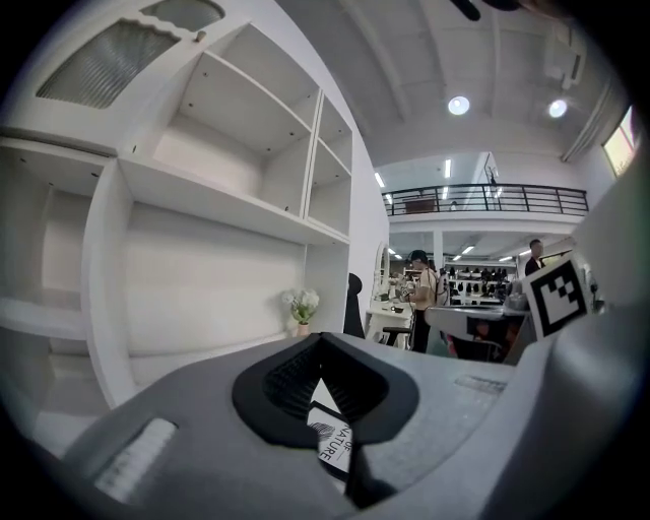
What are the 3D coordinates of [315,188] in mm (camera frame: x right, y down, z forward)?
(-38, -370, 784)

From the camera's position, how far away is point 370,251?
64.82 inches

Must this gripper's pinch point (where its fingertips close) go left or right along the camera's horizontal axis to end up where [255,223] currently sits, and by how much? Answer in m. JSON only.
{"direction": "left", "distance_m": 0.215}

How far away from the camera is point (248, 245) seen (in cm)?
54.0

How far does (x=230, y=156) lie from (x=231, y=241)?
31.0cm

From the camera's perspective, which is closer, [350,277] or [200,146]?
[200,146]

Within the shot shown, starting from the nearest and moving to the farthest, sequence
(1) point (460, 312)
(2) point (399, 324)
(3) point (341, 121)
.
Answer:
(1) point (460, 312)
(3) point (341, 121)
(2) point (399, 324)

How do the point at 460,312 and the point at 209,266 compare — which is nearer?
the point at 460,312

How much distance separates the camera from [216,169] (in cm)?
41.6

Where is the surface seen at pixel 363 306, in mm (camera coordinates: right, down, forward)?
(411, 498, 1480)

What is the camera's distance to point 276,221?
0.41 m

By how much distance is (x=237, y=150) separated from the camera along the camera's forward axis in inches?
18.24

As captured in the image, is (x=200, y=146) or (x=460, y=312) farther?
(x=200, y=146)

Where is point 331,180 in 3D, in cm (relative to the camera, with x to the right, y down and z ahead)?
(4.6, -38.1, 71.2)

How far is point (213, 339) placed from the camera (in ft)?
1.36

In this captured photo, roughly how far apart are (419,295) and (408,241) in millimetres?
3798

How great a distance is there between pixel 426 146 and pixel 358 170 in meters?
4.45

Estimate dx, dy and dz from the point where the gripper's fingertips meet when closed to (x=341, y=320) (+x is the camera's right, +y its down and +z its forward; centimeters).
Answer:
(7.4, 21.5, 50.6)

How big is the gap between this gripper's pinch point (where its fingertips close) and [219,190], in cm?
28.5

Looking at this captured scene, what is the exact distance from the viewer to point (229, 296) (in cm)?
47.7

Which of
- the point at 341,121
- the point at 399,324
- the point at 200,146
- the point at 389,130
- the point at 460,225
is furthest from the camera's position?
the point at 389,130

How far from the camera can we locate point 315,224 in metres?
0.46

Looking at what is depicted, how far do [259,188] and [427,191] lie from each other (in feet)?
17.54

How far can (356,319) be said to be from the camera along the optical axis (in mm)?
1062

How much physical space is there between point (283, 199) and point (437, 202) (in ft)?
16.14

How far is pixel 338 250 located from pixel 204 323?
580 mm

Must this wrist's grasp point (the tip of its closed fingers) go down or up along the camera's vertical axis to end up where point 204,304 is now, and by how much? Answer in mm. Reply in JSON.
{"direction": "down", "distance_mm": 97}
